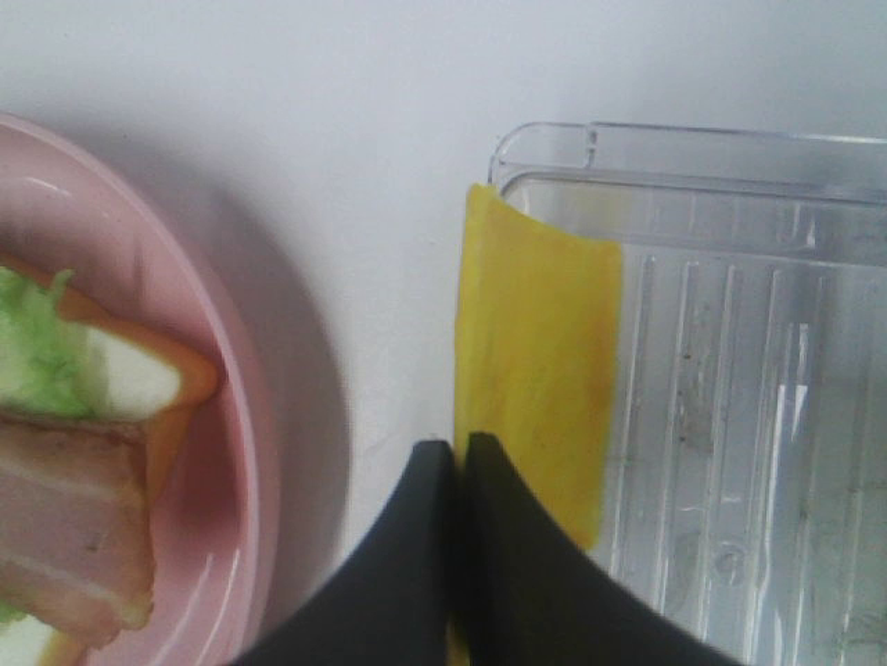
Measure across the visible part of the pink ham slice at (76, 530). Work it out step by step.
Actual size ≈ 5.1 cm
Endpoints: (76, 422), (76, 638)
Apparent size = 638 − 422 = 216 px
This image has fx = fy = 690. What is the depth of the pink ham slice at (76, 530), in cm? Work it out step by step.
Depth = focal length × actual size ÷ apparent size = 690 × 5.1 ÷ 216 = 16.3 cm
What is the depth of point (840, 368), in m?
0.176
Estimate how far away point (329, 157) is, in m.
0.200
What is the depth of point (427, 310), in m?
0.194
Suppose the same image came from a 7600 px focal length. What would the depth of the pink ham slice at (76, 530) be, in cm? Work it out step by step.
Depth = focal length × actual size ÷ apparent size = 7600 × 5.1 ÷ 216 = 179.4 cm
